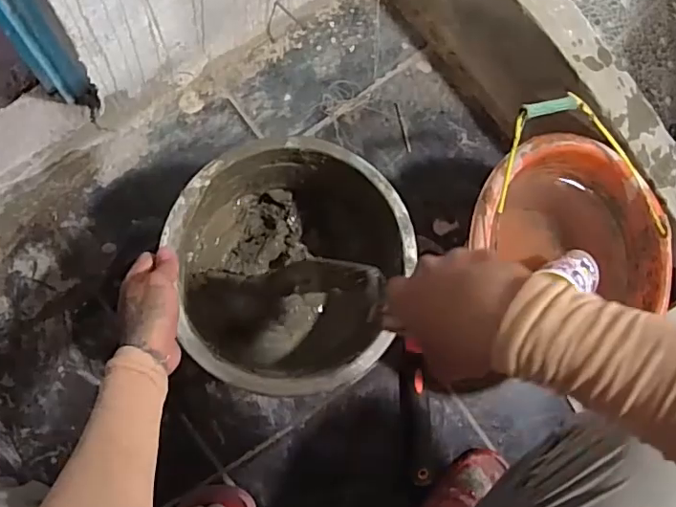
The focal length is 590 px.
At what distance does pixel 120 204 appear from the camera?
2.478ft

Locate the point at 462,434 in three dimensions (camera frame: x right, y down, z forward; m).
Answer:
(0.181, 0.254, 0.792)

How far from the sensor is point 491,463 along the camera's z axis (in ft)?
2.549

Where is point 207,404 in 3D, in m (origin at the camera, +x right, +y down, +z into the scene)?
(-0.163, 0.201, 0.743)

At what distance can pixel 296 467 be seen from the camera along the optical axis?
2.466 ft

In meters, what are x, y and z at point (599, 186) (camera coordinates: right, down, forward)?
(0.344, -0.074, 0.713)

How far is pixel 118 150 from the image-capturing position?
2.510 ft

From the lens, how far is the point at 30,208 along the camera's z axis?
2.386 ft

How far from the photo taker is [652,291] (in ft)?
2.206

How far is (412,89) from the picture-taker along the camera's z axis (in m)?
0.848

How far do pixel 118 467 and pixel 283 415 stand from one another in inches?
14.64

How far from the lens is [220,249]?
0.690 meters

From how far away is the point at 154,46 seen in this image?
2.091ft
